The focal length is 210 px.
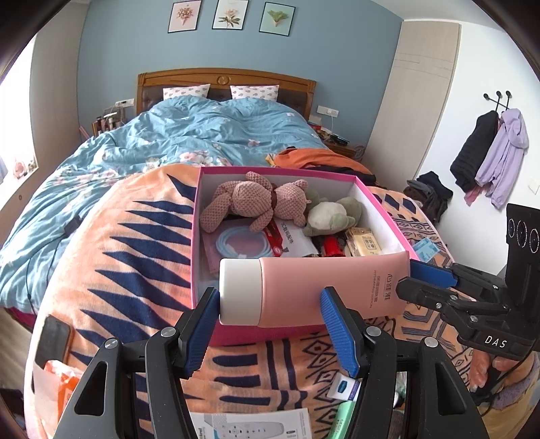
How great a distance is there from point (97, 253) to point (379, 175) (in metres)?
2.46

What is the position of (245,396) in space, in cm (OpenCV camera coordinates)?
(-2.8, 16.9, 17.4)

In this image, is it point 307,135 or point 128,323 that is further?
point 307,135

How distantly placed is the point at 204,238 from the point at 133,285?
13.3 cm

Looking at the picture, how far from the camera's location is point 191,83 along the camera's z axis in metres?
1.44

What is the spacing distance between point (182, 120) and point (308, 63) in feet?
4.55

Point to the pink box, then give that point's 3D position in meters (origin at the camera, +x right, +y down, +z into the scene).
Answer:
(381, 209), at (0.187, -0.048, 0.315)

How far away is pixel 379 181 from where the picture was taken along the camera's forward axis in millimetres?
2051

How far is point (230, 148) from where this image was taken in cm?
86.1

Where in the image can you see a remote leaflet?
(250, 427)

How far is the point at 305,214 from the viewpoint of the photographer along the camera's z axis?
1.104 ft

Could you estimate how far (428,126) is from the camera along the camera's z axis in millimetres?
1271

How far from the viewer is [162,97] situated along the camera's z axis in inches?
57.19

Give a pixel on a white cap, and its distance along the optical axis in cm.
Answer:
[240,292], 10.8 cm

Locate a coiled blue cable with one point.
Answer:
[241, 241]

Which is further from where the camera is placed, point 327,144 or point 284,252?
point 327,144

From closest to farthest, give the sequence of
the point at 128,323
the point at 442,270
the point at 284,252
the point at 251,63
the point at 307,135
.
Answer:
1. the point at 442,270
2. the point at 128,323
3. the point at 284,252
4. the point at 307,135
5. the point at 251,63

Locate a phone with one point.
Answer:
(52,341)

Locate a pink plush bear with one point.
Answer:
[257,203]

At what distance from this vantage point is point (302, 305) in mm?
116

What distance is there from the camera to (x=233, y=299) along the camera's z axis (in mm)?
107

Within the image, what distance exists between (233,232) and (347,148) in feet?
6.41

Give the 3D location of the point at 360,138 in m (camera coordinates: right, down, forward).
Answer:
(1.078, -1.202, 2.136)
